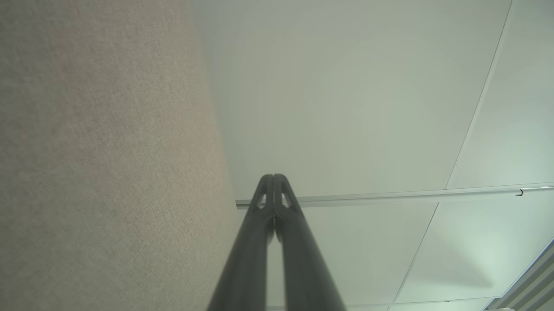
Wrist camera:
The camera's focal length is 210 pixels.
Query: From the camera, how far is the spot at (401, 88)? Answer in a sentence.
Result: In camera coordinates, the spot at (401, 88) has a depth of 63.3 centimeters.
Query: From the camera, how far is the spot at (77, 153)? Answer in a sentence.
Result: In camera coordinates, the spot at (77, 153) has a depth of 14.2 centimeters.
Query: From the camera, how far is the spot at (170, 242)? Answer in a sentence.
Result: In camera coordinates, the spot at (170, 242) has a depth of 24.1 centimeters.
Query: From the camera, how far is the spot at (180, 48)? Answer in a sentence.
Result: In camera coordinates, the spot at (180, 48) has a depth of 29.5 centimeters.
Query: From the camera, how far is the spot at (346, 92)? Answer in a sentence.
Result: In camera coordinates, the spot at (346, 92) has a depth of 65.2 centimeters.
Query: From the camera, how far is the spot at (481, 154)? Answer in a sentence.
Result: In camera coordinates, the spot at (481, 154) has a depth of 71.0 centimeters.
